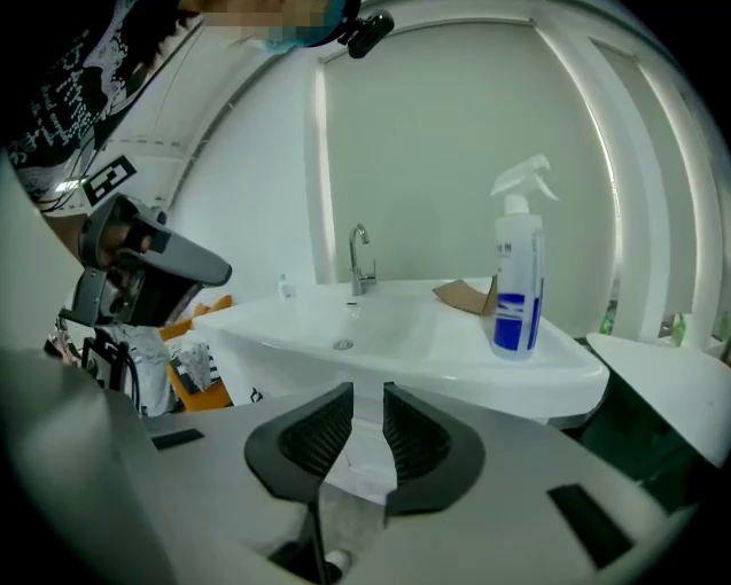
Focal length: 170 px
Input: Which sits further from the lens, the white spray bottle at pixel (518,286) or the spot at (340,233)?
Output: the spot at (340,233)
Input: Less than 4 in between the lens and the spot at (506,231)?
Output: no
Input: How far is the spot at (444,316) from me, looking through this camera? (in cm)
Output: 38.8 cm
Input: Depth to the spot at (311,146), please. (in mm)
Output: 750 mm
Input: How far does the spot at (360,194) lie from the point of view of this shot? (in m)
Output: 0.841 m
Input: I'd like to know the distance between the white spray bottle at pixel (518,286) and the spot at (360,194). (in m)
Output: 0.881 m
